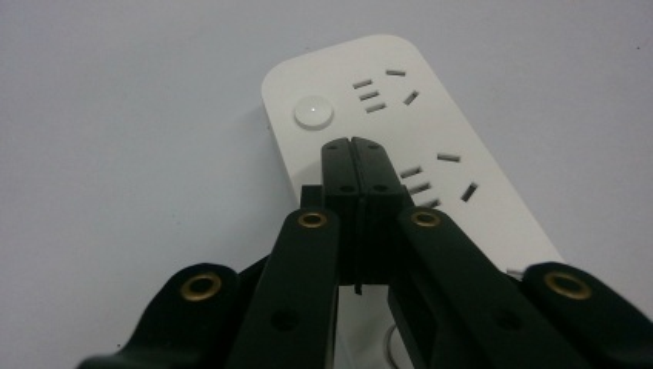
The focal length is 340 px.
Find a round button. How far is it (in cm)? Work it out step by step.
Location: (314, 113)
Edge pixels: (294, 113), (331, 113)
Size in the image = 331 - 294 = 37 px
True size ≈ 1.4 cm
Distance = focal length × true size / size in the image = 340 × 1.4 / 37 = 12.9 cm
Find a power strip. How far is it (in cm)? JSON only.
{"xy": [431, 123], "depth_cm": 12.2}
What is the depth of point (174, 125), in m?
0.168
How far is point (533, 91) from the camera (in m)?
0.165
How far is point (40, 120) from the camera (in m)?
0.175
